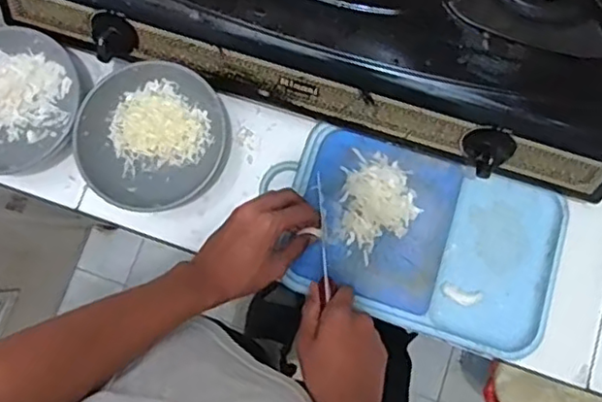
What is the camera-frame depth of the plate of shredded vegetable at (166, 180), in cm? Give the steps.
Edge pixels: (72, 136), (231, 136)
True span parallel to the image plane ≈ 17.8 cm
Span in the image = 231 - 72 = 159 px
Focal length ≈ 610 px
Distance from the camera = focal length × true span / span in the image = 610 × 17.8 / 159 = 68.3 cm
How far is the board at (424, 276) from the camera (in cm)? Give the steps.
Edge pixels: (261, 185), (556, 274)
True span parallel to the image plane ≈ 34.4 cm
Span in the image = √((556 - 261)² + (274 - 185)²) = 308 px
Distance from the camera = focal length × true span / span in the image = 610 × 34.4 / 308 = 68.1 cm
